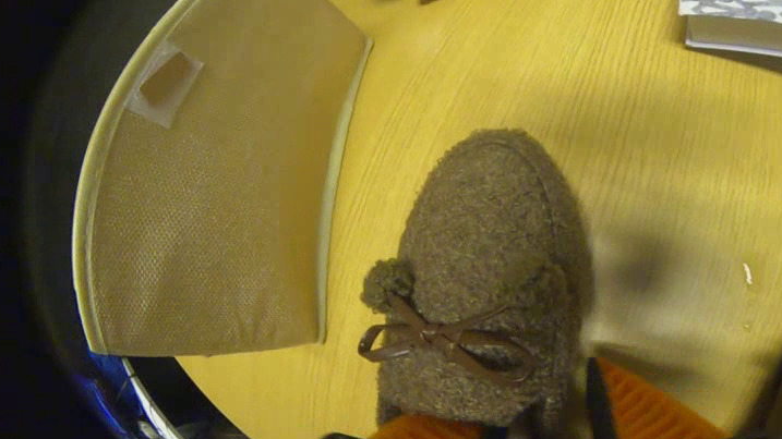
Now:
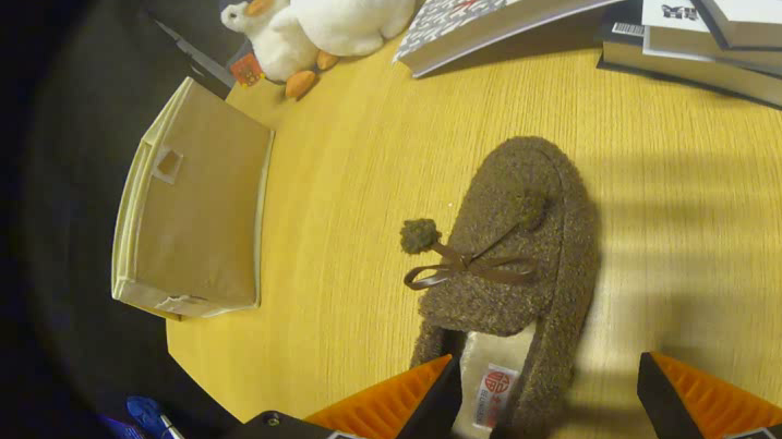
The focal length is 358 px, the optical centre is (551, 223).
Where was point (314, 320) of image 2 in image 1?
hidden
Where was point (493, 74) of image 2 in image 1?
out of view
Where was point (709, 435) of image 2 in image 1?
on the gripper
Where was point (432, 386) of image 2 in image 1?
on the gripper
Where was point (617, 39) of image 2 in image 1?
out of view
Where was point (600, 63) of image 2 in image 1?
out of view
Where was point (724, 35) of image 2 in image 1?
out of view
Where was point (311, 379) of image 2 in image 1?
out of view
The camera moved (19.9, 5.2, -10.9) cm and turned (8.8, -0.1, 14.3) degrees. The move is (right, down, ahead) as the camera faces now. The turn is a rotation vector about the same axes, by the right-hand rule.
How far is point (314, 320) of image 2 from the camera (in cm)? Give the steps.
In image 1: hidden, so can't triangulate
Depth by eye ≈ 27.2 cm
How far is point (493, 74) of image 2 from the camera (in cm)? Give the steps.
In image 1: out of view, so can't triangulate
Depth by eye ≈ 30.3 cm
